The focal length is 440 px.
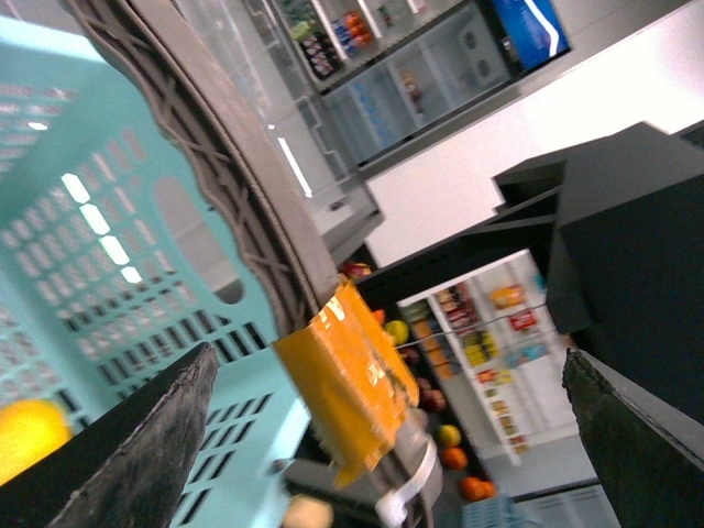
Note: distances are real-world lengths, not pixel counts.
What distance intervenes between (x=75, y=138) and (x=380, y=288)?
1.792 ft

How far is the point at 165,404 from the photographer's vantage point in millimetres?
77

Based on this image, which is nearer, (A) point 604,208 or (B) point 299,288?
(B) point 299,288

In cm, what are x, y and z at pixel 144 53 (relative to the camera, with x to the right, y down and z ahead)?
(-4.8, -5.0, 10.1)

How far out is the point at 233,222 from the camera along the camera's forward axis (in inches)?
4.24

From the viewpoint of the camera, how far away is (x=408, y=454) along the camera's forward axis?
126 millimetres

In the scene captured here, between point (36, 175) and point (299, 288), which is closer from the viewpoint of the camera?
point (299, 288)

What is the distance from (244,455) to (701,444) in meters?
0.254

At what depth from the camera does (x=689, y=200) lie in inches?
10.76

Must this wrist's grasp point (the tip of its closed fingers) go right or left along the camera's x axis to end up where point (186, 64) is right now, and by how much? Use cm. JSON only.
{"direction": "left", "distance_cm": 4.8}

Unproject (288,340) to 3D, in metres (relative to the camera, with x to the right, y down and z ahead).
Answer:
(-0.016, 0.019, 0.114)

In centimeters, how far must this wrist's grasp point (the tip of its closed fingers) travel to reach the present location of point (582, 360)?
4.2

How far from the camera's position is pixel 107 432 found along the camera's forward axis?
0.226 ft

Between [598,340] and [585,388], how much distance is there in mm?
268

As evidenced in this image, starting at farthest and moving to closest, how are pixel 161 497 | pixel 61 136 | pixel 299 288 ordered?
pixel 61 136, pixel 299 288, pixel 161 497

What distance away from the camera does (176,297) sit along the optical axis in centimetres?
32.7

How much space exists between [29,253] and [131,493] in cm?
34.1

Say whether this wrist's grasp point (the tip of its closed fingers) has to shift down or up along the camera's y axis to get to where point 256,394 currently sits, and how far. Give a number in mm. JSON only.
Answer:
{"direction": "down", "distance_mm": 73}

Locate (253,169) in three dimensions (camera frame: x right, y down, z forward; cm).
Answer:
(-2.4, -2.4, 10.7)

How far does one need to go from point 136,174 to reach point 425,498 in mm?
276

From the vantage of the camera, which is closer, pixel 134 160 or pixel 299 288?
pixel 299 288

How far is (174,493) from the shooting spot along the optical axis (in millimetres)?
83

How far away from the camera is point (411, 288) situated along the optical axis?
0.764 meters

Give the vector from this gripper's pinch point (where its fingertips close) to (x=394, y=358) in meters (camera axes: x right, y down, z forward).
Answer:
(0.005, 0.007, 0.039)

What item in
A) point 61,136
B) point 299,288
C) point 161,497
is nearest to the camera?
point 161,497

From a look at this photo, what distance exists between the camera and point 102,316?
341mm

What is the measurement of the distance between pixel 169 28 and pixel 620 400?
12.8cm
